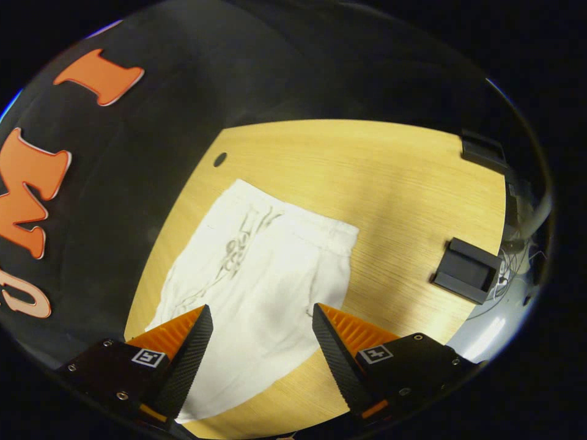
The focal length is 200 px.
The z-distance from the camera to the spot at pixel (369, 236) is 23.3 cm.
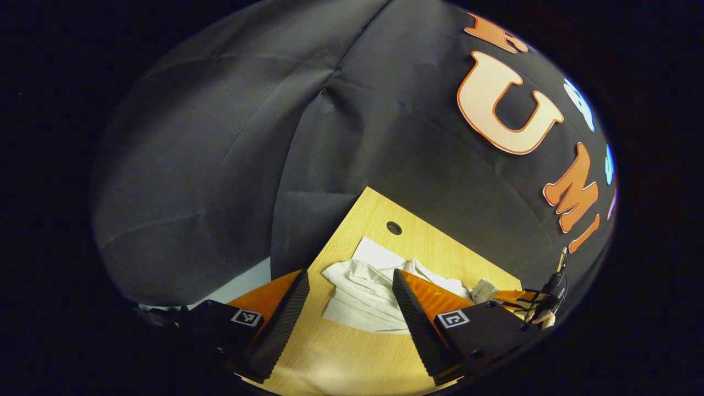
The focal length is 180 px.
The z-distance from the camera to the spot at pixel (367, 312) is 27.1 cm.
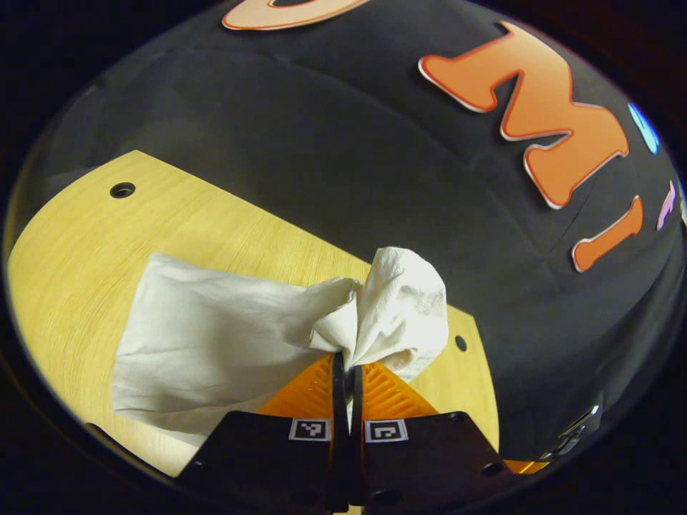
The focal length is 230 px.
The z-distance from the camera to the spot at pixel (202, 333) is 18.0 cm.
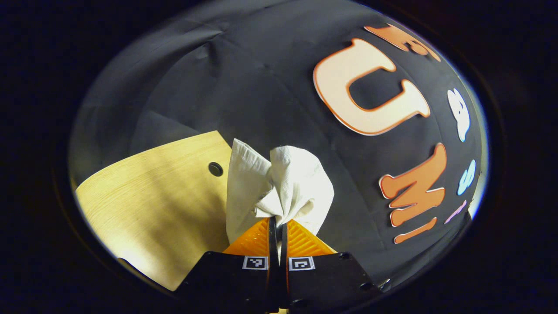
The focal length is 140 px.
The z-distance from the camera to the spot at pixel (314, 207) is 12.8 cm.
